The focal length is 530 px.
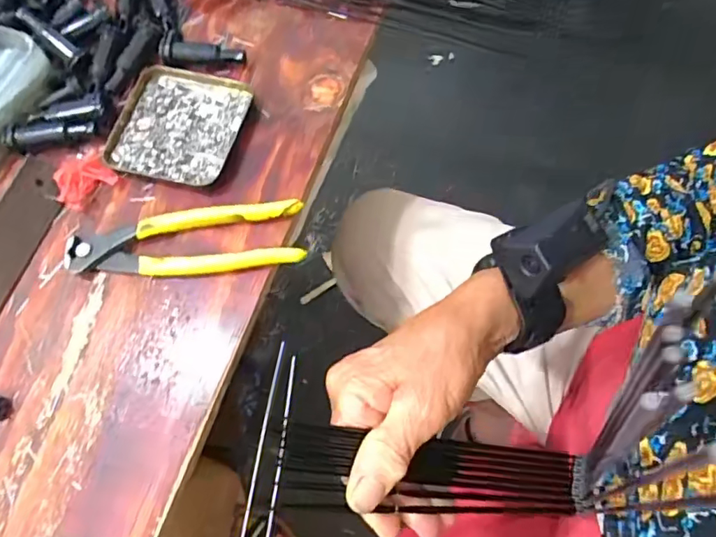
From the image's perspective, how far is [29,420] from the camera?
1.174 ft

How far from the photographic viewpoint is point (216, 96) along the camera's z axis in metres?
0.430

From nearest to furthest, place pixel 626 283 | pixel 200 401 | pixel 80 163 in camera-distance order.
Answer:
pixel 626 283
pixel 200 401
pixel 80 163

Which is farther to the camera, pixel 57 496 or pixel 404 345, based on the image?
pixel 57 496

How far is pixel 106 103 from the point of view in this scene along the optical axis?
0.427 meters

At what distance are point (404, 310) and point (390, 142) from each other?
0.895m

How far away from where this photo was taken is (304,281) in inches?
44.94

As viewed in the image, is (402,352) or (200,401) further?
(200,401)

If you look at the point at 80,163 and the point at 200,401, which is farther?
the point at 80,163

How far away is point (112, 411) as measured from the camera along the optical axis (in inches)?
13.96

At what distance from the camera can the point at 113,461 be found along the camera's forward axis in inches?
13.65

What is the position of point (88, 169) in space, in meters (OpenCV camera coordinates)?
(-0.204, -0.076, 0.409)

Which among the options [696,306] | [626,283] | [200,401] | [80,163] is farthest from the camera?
[80,163]

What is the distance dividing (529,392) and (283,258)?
27.6 centimetres

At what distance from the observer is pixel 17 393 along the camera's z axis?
14.31 inches

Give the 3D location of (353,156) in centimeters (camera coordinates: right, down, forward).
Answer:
(-1.0, -28.4, 132.2)

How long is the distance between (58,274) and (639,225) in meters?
0.395

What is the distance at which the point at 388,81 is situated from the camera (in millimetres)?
1251

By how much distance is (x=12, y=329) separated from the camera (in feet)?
1.244

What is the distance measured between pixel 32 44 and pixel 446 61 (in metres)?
1.126

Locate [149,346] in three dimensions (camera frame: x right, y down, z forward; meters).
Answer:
(-0.143, 0.053, 0.371)

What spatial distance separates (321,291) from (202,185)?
2.471ft

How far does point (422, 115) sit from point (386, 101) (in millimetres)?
137
